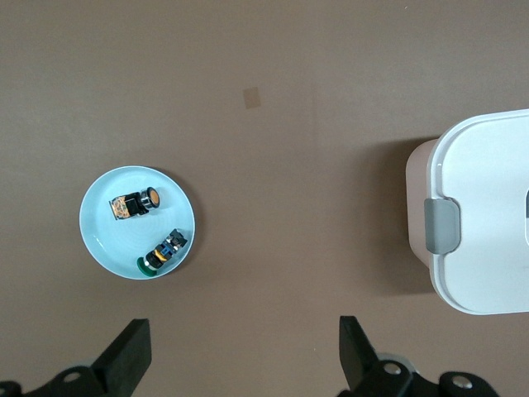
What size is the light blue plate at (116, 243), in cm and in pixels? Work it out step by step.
Real span: about 18.9 cm
Opposite edges: (79, 222), (194, 222)
Apparent span = 194 - 79 = 115 px
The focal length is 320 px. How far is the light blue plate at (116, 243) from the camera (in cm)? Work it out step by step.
Depth = focal length * real span / apparent span = 320 * 18.9 / 115 = 52.6 cm
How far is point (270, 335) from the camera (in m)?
0.55
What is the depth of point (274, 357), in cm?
55.7
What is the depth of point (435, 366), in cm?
55.1
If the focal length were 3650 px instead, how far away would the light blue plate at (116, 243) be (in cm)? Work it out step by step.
Depth = focal length * real span / apparent span = 3650 * 18.9 / 115 = 599.9 cm
